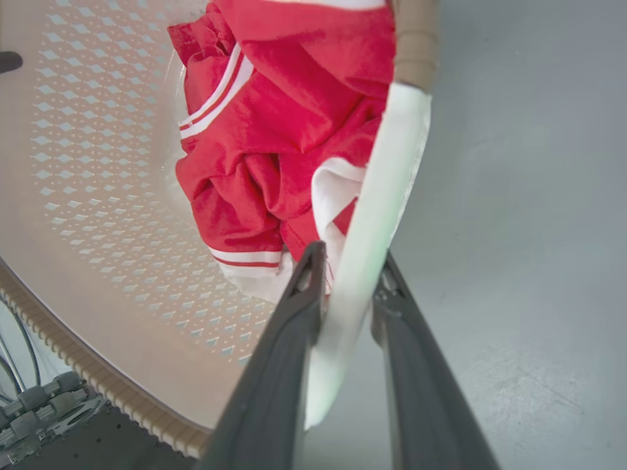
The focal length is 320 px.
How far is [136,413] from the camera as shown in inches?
6.18

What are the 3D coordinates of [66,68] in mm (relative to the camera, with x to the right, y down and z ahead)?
(-205, -138, 273)

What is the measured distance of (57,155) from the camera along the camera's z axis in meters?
0.289

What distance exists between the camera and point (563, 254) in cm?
20.7

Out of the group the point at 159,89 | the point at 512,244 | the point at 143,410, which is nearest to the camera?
the point at 143,410

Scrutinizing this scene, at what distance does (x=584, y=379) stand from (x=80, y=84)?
1.524ft

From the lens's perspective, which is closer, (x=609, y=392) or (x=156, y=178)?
(x=609, y=392)

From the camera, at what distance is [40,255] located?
0.245 metres

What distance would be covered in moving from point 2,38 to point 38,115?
0.192ft

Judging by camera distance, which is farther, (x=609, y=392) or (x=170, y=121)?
(x=170, y=121)

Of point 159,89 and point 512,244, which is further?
point 159,89

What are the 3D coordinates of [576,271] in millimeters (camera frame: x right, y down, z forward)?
(180, 25, 205)

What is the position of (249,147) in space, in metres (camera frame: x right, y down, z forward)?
(-0.043, -0.059, 0.218)

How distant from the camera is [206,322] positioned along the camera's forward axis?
0.230m

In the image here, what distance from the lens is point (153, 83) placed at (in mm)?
323

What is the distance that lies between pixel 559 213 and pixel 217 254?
0.810 ft

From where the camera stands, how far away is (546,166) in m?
0.204

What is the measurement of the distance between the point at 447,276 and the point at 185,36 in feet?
1.011

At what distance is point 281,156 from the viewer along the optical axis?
0.730 feet

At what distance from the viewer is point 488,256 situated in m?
0.229

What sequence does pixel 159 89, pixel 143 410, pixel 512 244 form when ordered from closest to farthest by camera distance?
1. pixel 143 410
2. pixel 512 244
3. pixel 159 89

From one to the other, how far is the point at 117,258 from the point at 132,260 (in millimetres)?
11

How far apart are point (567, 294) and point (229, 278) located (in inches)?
9.82
